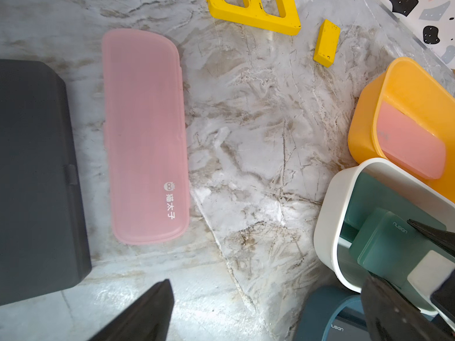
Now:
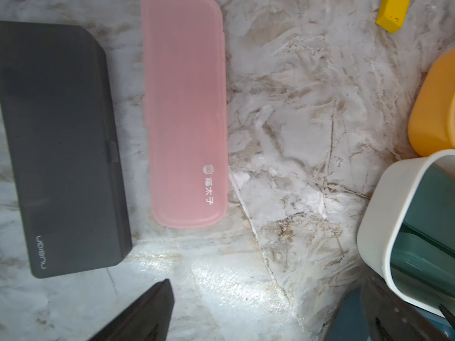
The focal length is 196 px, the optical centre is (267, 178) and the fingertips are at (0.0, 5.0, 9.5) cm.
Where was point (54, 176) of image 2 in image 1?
[7, 202]
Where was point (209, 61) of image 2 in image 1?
[167, 91]
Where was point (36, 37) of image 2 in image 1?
out of view
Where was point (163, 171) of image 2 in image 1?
[124, 190]
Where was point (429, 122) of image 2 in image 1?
[361, 137]
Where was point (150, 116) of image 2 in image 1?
[111, 140]
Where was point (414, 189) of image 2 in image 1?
[350, 193]
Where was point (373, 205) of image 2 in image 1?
[323, 210]
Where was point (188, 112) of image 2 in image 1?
[148, 135]
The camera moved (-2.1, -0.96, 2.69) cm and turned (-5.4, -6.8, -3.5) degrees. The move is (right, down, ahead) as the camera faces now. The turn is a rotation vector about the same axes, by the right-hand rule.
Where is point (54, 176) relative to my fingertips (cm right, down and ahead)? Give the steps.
Match in image 1: (7, 202)
Lens distortion: small
With the camera's turn undone = (7, 202) rotated by (5.4, 6.8, 3.5) degrees = (63, 168)
Disparity in x = 63 − 54 = 9 px, too small to triangulate
Estimated depth ≈ 16.3 cm
Right of the camera = (x − centre x) × depth / focal length = (54 − 267) × 16.3 / 196 = -17.7 cm
Down from the camera = (y − centre y) × depth / focal length = (176 − 178) × 16.3 / 196 = -0.2 cm
Offset = (right, down, depth) − fingertips = (-17.7, -0.2, 16.3) − (0.0, 5.0, 9.5) = (-17.7, -5.2, 6.8) cm
Would the fingertips close on that exact spot? no
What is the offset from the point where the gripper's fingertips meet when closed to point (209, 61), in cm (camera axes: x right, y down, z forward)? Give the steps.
Match in image 1: (167, 91)
Lens distortion: small
With the camera's turn undone = (167, 91) rotated by (5.4, 6.8, 3.5) degrees = (197, 68)
Disparity in x = 197 − 209 = -12 px
Pixels from centre = 197 − 267 = -70 px
Depth = (focal length × move right − pixels from centre × move ahead) / disparity = (196 × (-2.1) − (-70) × 2.69) / (-12) = (-411.6 − (-188.3)) / (-12) = -223.3 / (-12) = 18.6 cm
Right of the camera ≈ -5.5 cm
Down from the camera ≈ -10.3 cm
Offset = (right, down, depth) − fingertips = (-5.5, -10.3, 18.6) − (0.0, 5.0, 9.5) = (-5.5, -15.3, 9.1) cm
Would the fingertips close on that exact spot? no
